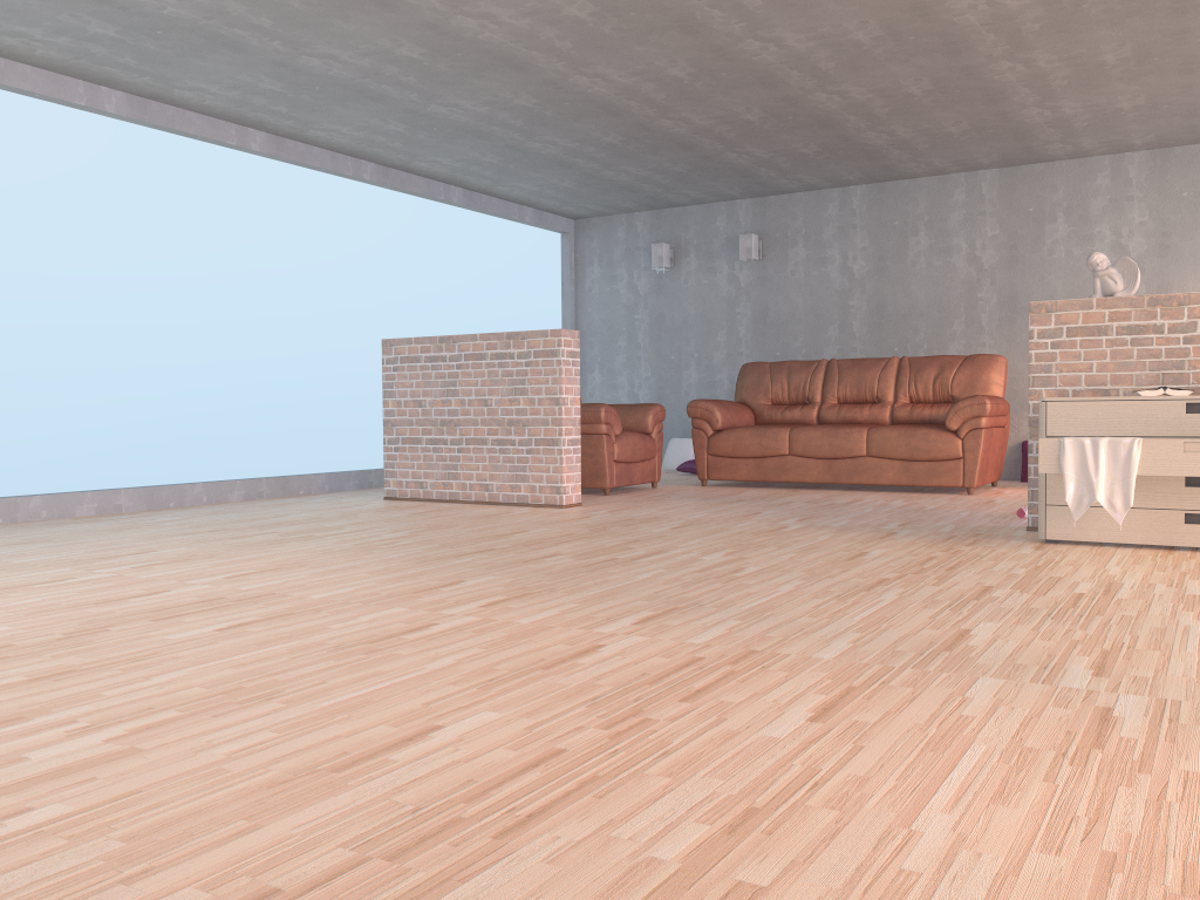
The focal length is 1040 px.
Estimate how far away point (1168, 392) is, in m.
4.243
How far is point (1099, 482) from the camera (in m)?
4.005
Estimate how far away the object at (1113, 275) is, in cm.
467.7
